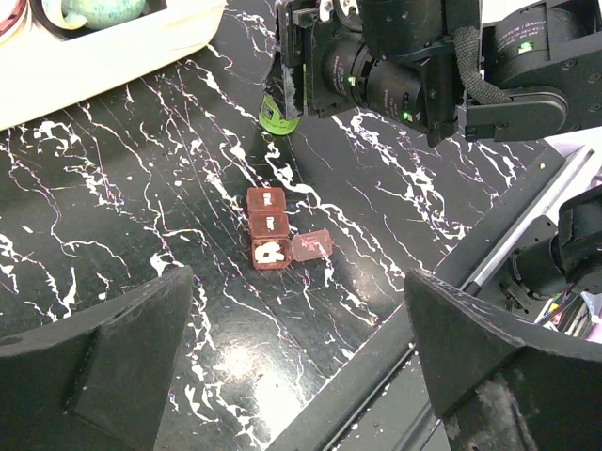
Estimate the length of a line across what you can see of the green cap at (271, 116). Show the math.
Actual size ≈ 4.5 cm
Edge pixels: (260, 108), (291, 131)
Size in pixels = √((291 - 260)² + (131 - 108)²) = 39 px
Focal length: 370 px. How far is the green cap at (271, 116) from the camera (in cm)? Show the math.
Distance from the camera = focal length × actual size / size in pixels = 370 × 4.5 / 39 = 42.7 cm
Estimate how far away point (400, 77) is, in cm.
25.1
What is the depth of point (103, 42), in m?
0.34
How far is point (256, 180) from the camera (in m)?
0.42
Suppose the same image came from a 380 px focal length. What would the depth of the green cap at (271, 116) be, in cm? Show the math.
Distance from the camera = focal length × actual size / size in pixels = 380 × 4.5 / 39 = 43.8 cm
